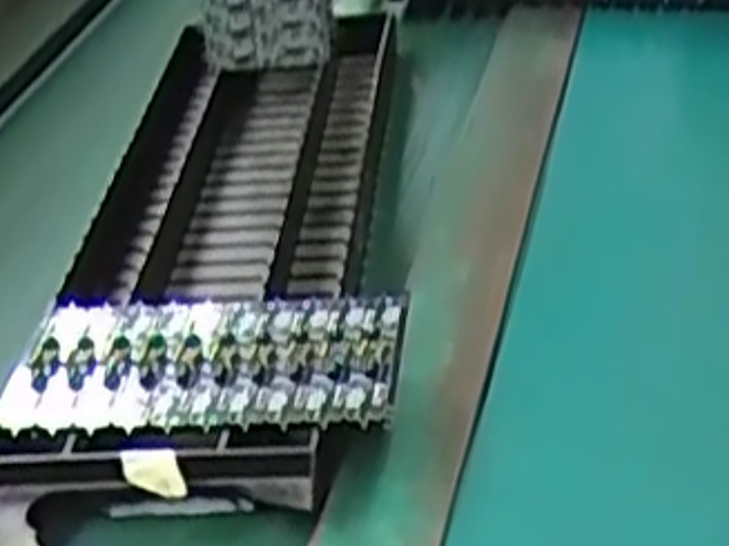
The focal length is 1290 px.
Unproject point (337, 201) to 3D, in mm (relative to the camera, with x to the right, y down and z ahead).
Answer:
(-14, -37, 674)

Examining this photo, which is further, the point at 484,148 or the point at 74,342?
the point at 484,148

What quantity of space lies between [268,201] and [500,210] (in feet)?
0.417

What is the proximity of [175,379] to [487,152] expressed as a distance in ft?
0.756

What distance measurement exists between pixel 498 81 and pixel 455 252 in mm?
162

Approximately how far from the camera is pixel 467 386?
1.815 ft

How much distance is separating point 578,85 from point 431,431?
475 mm

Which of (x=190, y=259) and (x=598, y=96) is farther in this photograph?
(x=598, y=96)

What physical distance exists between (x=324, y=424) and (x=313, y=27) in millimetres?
311

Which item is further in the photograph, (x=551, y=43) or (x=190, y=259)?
(x=551, y=43)

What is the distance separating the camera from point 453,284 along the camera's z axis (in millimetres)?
592

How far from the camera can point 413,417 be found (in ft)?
1.726

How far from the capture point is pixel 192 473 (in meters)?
0.508

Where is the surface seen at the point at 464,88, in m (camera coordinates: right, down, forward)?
(0.057, -0.105, 0.733)

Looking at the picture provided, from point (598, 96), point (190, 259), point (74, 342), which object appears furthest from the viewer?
point (598, 96)

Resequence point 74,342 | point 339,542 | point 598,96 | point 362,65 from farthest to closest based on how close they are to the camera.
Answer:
point 598,96
point 362,65
point 74,342
point 339,542

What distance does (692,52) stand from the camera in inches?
33.04

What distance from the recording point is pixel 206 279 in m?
0.639

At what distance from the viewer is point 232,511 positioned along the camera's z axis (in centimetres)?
51.8

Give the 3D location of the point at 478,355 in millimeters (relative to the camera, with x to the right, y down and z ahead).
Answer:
(50, 36, 568)

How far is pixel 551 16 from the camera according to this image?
0.799 metres

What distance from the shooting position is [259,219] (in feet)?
2.183

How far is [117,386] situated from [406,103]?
26.9 centimetres
